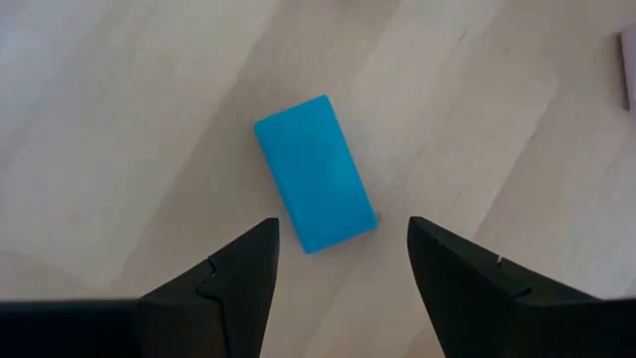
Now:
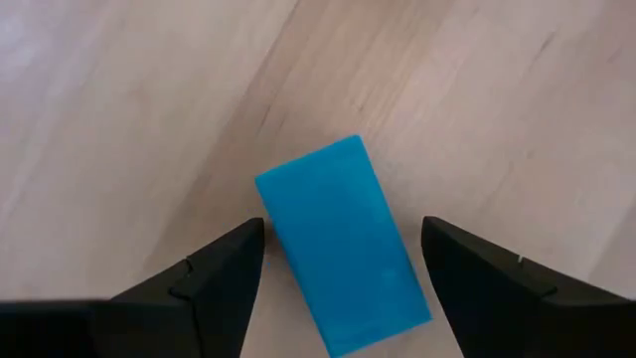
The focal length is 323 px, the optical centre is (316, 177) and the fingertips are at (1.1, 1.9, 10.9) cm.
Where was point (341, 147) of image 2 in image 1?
[314, 104]
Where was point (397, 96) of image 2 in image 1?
[356, 71]
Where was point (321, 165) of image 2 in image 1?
[301, 116]
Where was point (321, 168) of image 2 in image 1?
[301, 118]
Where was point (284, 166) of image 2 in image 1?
[275, 114]
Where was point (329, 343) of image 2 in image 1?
[304, 241]
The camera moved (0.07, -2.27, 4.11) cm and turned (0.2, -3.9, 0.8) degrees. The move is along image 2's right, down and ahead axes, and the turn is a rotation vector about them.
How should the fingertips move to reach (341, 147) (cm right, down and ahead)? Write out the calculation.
Same point in image 1: (314, 104)
Lens distortion: small
With the camera's turn undone = (314, 104) rotated by (-0.2, 3.9, -0.8) degrees = (335, 105)
Disparity in y = 105 - 147 = -42 px
Pixels from centre = 105 - 177 = -72 px
Depth = (focal length · move down - pixels from centre · move ahead) / disparity = (323 · (-2.27) - (-72) · 4.11) / (-42) = (-733.21 - (-295.92)) / (-42) = -437.29 / (-42) = 10.4 cm
Right of the camera = (x - centre x) · depth / focal length = (341 - 316) · 10.4 / 323 = 0.8 cm
Down from the camera = (y - centre y) · depth / focal length = (147 - 177) · 10.4 / 323 = -1.0 cm
Offset = (right, down, depth) - fingertips = (0.8, -1.0, 10.4) - (1.1, 1.9, 10.9) = (-0.3, -2.9, -0.5) cm
Between the fingers? no
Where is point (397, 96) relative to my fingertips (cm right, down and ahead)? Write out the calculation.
Same point in image 1: (356, 71)
Lens distortion: small
With the camera's turn undone = (356, 71) rotated by (-0.2, 3.9, -0.8) degrees = (377, 70)
Disparity in y = 70 - 96 = -26 px
Pixels from centre = 70 - 177 = -107 px
Depth = (focal length · move down - pixels from centre · move ahead) / disparity = (323 · (-2.27) - (-107) · 4.11) / (-26) = (-733.21 - (-439.77)) / (-26) = -293.44 / (-26) = 11.3 cm
Right of the camera = (x - centre x) · depth / focal length = (397 - 316) · 11.3 / 323 = 2.8 cm
Down from the camera = (y - centre y) · depth / focal length = (96 - 177) · 11.3 / 323 = -2.8 cm
Offset = (right, down, depth) - fingertips = (2.8, -2.8, 11.3) - (1.1, 1.9, 10.9) = (1.7, -4.7, 0.4) cm
Between the fingers? no
